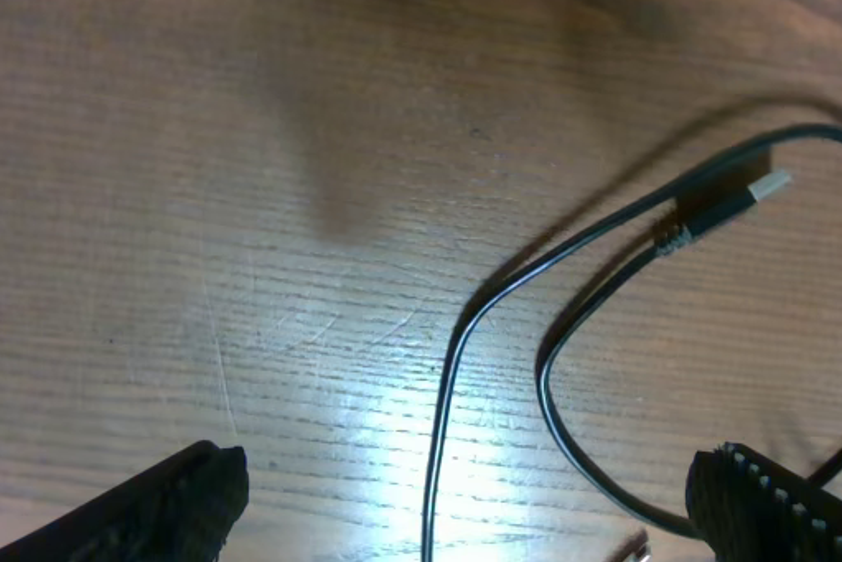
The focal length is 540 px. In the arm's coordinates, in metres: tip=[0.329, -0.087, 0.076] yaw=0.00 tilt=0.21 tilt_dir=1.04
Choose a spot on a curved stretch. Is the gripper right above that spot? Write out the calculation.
Curved stretch: at (692, 180)
Spot straight below the gripper: (440, 318)
Offset right in the image ~ 0.080 m
Offset up in the image ~ 0.046 m
Image right, in the arm's axes = (cos(yaw), sin(yaw)) = (cos(0.00), sin(0.00)) = (1.000, 0.000)
Image up, in the arm's axes = (-sin(yaw), cos(yaw)) = (0.000, 1.000)
Move = offset right * image right + offset up * image up = 0.080 * (1.000, 0.000) + 0.046 * (0.000, 1.000) = (0.080, 0.046) m
Goal = tip + move = (0.329, -0.087) + (0.080, 0.046) = (0.409, -0.041) m
Length of the move = sqrt(0.080**2 + 0.046**2) = 0.092 m
Lined up (within 0.02 m)? 0.092 >= 0.02, so no
